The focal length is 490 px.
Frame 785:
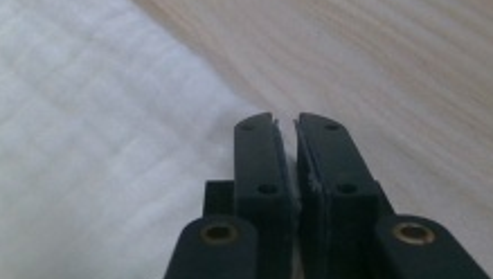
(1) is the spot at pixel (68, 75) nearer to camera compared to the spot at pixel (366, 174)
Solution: No
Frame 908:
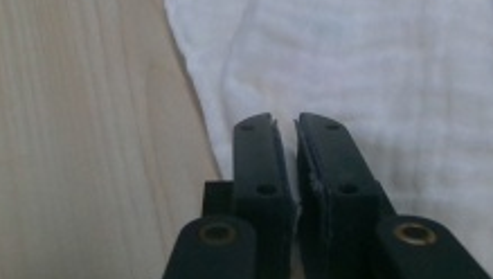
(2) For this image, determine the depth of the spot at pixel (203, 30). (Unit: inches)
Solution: 5.7 in
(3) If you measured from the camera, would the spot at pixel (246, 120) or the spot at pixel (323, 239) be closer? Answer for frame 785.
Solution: The spot at pixel (323, 239)
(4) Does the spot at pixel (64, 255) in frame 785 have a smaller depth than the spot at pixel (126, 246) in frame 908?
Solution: Yes
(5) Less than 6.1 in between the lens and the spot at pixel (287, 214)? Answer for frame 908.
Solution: Yes
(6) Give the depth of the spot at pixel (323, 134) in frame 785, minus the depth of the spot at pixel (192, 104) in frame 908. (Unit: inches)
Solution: -1.8 in
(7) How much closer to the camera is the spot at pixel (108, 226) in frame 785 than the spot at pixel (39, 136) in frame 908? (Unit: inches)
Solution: 1.6 in
